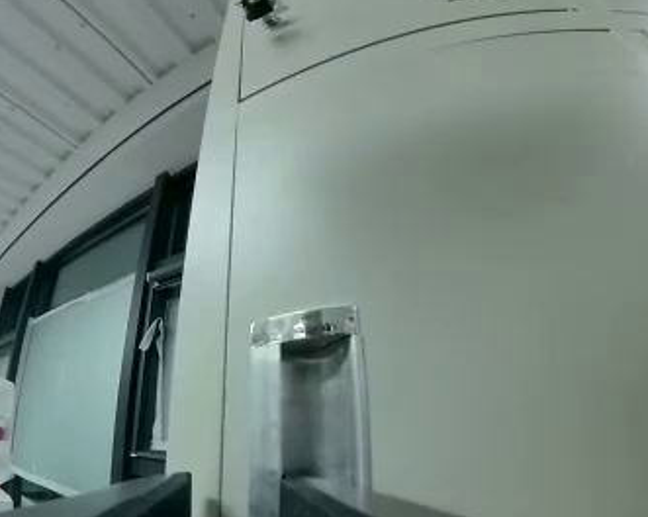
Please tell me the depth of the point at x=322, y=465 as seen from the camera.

Along the camera's viewing axis, the point at x=322, y=465 is 3.9in out.

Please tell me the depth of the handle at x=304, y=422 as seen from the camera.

Along the camera's viewing axis, the handle at x=304, y=422 is 4.3in out.

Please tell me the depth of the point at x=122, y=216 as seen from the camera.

Along the camera's viewing axis, the point at x=122, y=216 is 68.7in out.

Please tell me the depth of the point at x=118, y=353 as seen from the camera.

Along the camera's viewing axis, the point at x=118, y=353 is 45.8in out.

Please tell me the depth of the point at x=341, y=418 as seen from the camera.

Along the camera's viewing axis, the point at x=341, y=418 is 4.3in out.

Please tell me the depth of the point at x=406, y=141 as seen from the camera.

Along the camera's viewing axis, the point at x=406, y=141 is 6.6in out.

